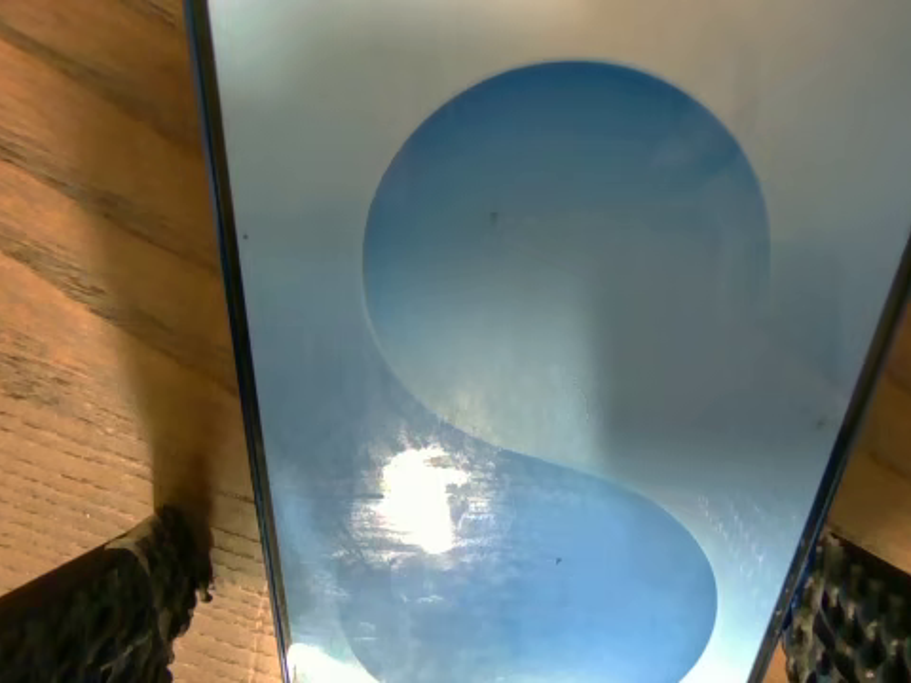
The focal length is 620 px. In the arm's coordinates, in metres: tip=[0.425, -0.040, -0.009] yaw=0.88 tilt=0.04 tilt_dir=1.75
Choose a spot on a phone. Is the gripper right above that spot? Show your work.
Phone: pixel (581, 202)
Going straight down, the gripper lands at: (481, 560)
Gap right in the image ≈ 0.011 m
Gap up in the image ≈ 0.056 m
Image right, in the arm's axes = (cos(yaw), sin(yaw)) = (cos(0.88), sin(0.88)) = (0.637, 0.771)
Image up, in the arm's axes = (-sin(yaw), cos(yaw)) = (-0.771, 0.637)
Move = gap right * image right + gap up * image up = 0.011 * (0.637, 0.771) + 0.056 * (-0.771, 0.637) = (-0.036, 0.044) m
Goal = tip + move = (0.425, -0.040) + (-0.036, 0.044) = (0.389, 0.004) m
Distance to move = sqrt((-0.036)^2 + 0.044^2) = 0.057 m
Lined up (within 0.02 m)? 0.057 >= 0.02, so no
